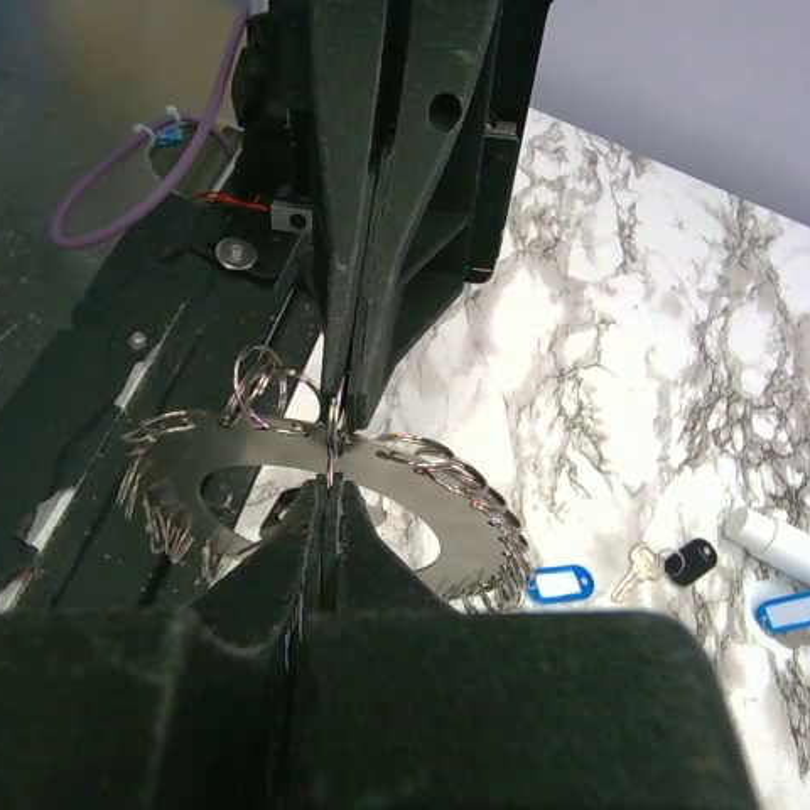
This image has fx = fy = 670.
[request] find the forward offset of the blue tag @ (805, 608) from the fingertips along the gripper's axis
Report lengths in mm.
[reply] 95 mm
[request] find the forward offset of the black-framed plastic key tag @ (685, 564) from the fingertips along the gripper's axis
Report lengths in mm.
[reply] 125 mm
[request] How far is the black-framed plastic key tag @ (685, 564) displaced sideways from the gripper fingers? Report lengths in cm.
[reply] Right 22.9 cm
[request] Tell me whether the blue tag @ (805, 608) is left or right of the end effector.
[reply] Right
